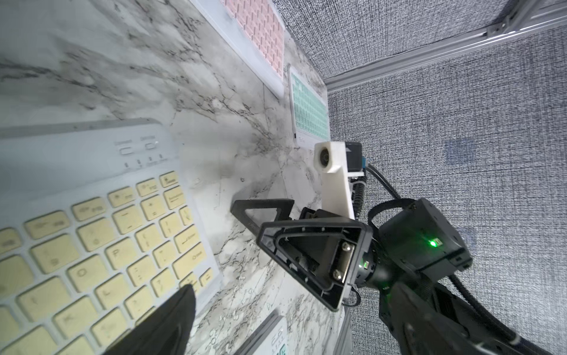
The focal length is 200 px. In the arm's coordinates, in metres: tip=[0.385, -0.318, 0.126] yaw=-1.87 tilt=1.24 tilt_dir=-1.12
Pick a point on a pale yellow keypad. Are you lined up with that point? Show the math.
Pale yellow keypad: pixel (56, 253)
Spot straight below the gripper: (150, 273)
Error right in the image ≈ -0.049 m
Error up in the image ≈ 0.017 m
Image right, in the arm's axes = (cos(yaw), sin(yaw)) = (cos(-1.87), sin(-1.87)) = (-0.295, -0.956)
Image up, in the arm's axes = (-sin(yaw), cos(yaw)) = (0.956, -0.295)
Move = error right · image right + error up · image up = -0.049 · (-0.295, -0.956) + 0.017 · (0.956, -0.295) = (0.031, 0.042) m
Goal = tip + move = (0.385, -0.318) + (0.031, 0.042) = (0.416, -0.276) m
Length of the move = √(0.031² + 0.042²) = 0.052 m
Lined up (within 0.02 m)? 0.052 ≥ 0.02, so no
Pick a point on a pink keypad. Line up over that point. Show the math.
Pink keypad: pixel (252, 12)
Spot straight below the gripper: (150, 273)
Error right in the image ≈ 0.087 m
Error up in the image ≈ 0.311 m
Image right, in the arm's axes = (cos(yaw), sin(yaw)) = (cos(-1.87), sin(-1.87)) = (-0.295, -0.956)
Image up, in the arm's axes = (-sin(yaw), cos(yaw)) = (0.956, -0.295)
Move = error right · image right + error up · image up = 0.087 · (-0.295, -0.956) + 0.311 · (0.956, -0.295) = (0.272, -0.175) m
Goal = tip + move = (0.385, -0.318) + (0.272, -0.175) = (0.657, -0.493) m
Length of the move = √(0.272² + (-0.175)²) = 0.323 m
Lined up already (within 0.02 m)? 0.323 ≥ 0.02, so no
